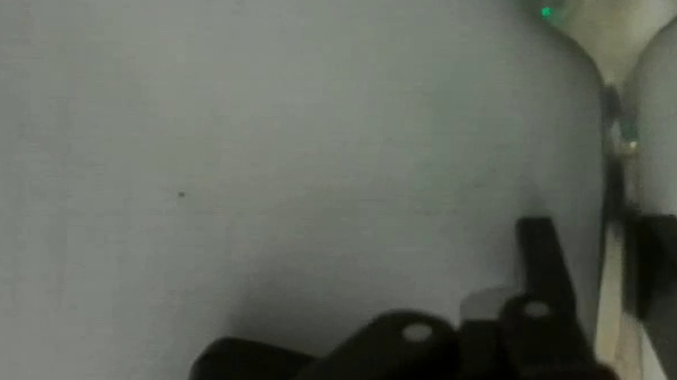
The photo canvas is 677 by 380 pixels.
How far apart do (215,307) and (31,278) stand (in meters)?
0.036

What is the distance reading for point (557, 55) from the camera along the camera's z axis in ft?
0.506

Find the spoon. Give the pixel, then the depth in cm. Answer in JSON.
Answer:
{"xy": [620, 21], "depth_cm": 14.1}

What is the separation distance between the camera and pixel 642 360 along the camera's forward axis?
17.2 cm

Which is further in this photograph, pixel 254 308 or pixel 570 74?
pixel 254 308

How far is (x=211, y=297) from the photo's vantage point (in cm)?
17.5

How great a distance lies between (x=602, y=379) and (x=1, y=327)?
0.424ft

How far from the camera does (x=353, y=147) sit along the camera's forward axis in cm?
16.3

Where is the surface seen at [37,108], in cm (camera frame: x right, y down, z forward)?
(-5.6, -1.5, 16.7)

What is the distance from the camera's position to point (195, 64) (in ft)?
0.529

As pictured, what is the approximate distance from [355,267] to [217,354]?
0.031 meters

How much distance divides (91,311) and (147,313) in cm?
1.1

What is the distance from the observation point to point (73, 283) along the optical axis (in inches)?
6.97

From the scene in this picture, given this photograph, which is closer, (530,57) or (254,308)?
(530,57)

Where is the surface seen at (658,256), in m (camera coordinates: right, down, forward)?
(0.060, 0.013, 0.151)

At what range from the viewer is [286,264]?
0.564 feet

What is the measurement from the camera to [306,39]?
158 millimetres
